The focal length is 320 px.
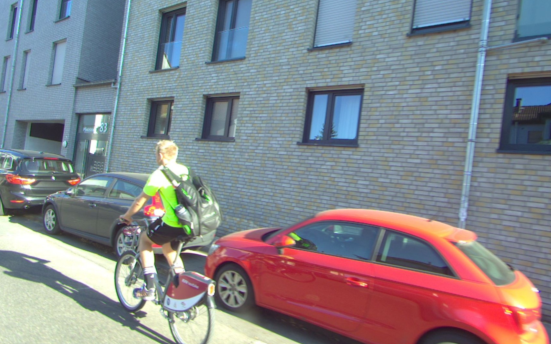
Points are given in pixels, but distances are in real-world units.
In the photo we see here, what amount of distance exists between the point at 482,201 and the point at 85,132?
14.7 m

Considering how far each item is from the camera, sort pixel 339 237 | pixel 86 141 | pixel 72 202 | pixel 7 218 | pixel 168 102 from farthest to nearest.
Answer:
pixel 86 141
pixel 168 102
pixel 7 218
pixel 72 202
pixel 339 237

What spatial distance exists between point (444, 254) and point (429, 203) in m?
3.09

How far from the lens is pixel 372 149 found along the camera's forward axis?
6426 mm

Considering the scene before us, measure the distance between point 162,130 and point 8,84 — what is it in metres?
12.5

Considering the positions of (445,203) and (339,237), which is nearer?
(339,237)

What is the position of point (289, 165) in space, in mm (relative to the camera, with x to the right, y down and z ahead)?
(321, -134, 7392)

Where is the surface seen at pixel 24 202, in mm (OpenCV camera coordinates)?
(-6035, 714, 7594)

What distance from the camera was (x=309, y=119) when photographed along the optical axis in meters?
7.53

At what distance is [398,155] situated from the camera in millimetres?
6140

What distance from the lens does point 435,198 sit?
18.8 feet

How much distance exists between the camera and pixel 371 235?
342cm

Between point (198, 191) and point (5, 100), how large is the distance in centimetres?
2084

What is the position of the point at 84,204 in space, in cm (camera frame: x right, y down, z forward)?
(-356, 59, 590)

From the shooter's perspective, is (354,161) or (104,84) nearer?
(354,161)

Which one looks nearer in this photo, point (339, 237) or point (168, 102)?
point (339, 237)

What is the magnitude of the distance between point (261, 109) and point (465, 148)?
14.9 ft

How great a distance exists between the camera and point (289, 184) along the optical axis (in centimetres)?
736

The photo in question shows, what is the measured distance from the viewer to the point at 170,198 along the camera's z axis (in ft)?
9.19

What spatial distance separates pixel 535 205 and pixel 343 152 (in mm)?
3287

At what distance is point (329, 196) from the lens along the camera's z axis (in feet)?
22.2

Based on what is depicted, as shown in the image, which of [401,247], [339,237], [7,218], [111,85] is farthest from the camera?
[111,85]

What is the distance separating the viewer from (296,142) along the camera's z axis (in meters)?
7.39
